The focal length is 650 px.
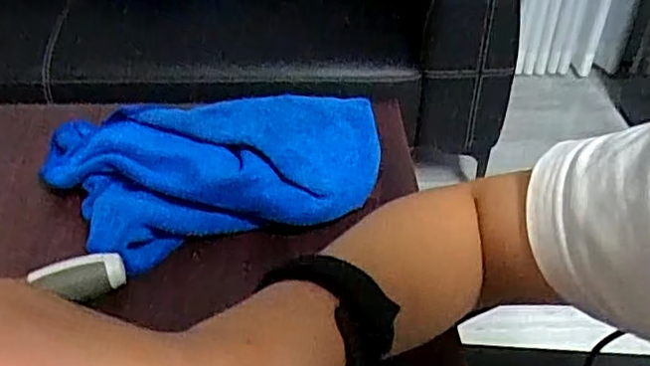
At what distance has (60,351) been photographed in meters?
0.17

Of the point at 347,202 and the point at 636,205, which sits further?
the point at 347,202

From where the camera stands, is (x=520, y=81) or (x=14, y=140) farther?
(x=520, y=81)

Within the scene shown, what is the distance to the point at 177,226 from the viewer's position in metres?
0.45

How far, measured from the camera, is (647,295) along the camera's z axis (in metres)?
0.29

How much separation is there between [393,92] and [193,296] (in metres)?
1.07

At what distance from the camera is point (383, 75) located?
4.596ft

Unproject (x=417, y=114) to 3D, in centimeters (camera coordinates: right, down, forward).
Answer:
(21.5, -15.7, 150.7)

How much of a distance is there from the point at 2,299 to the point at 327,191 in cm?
30.3

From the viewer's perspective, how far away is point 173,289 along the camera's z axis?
0.45m

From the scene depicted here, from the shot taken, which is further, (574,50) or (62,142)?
(574,50)

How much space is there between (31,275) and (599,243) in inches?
12.82

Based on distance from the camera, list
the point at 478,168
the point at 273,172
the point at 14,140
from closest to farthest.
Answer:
1. the point at 273,172
2. the point at 14,140
3. the point at 478,168

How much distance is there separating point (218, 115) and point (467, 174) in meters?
1.39

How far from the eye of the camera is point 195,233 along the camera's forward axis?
45.6cm

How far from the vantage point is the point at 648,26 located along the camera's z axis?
239.3cm

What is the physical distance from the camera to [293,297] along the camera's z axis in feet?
0.87

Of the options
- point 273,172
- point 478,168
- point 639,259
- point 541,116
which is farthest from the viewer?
point 541,116

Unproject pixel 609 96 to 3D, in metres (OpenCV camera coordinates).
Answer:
(1.055, -0.319, 2.418)

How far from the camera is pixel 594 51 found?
2.38m

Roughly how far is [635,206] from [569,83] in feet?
7.41

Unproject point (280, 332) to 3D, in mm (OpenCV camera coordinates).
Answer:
(-17, 57, 247)
